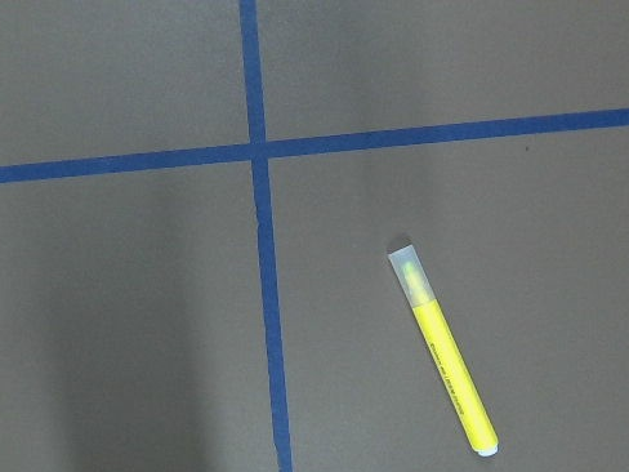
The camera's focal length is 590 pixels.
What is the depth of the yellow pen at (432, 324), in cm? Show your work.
Real size ≈ 13.4 cm
Opposite edges: (399, 249), (490, 454)
Size in pixels = √((490 - 399)² + (454 - 249)²) = 224 px
Depth = focal length × real size / size in pixels = 590 × 13.4 / 224 = 35.3 cm
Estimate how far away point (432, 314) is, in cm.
35.3
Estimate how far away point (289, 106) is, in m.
0.359
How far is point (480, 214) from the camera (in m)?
0.359
